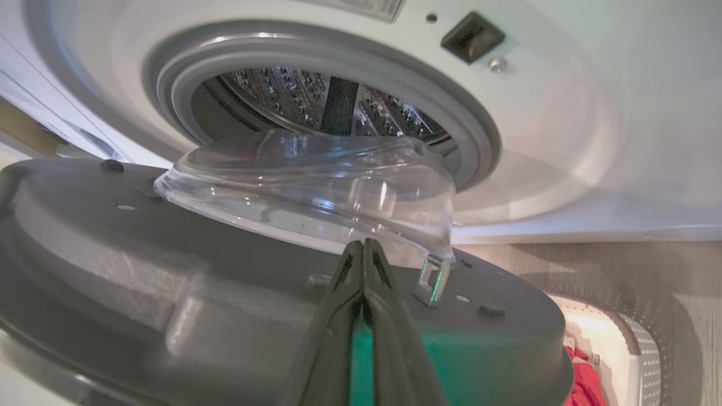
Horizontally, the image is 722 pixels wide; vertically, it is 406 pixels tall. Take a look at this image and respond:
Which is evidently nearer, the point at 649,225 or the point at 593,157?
the point at 593,157

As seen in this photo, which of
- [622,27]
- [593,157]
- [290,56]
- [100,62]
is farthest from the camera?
[593,157]

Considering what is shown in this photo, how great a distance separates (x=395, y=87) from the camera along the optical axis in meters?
0.162

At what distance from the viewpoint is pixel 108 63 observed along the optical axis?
17.7cm

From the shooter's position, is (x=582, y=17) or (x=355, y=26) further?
(x=355, y=26)

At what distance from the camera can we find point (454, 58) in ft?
0.447

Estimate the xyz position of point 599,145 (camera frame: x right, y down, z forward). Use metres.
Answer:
(0.165, -0.042, 0.184)

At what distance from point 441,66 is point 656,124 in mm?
120

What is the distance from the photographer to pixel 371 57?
0.146m

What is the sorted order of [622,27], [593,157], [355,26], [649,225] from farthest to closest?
[649,225] > [593,157] > [355,26] > [622,27]

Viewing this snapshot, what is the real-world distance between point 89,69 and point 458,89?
0.820 feet

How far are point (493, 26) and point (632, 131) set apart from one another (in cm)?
11.8

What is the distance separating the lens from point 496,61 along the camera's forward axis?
13.3 cm

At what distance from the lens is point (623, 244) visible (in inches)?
17.60

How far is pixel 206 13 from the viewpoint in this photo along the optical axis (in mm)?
130

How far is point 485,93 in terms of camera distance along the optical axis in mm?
159

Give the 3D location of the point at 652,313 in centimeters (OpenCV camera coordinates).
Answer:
(43.8, 16.1, 38.8)

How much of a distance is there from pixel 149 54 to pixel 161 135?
5.90 inches

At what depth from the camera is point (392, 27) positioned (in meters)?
0.124

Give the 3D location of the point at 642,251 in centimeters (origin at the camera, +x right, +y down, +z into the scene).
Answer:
(45.1, 7.2, 42.0)

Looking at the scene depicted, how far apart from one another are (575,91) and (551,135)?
0.169 feet

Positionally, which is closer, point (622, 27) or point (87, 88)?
point (622, 27)

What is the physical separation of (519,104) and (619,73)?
5.0 centimetres
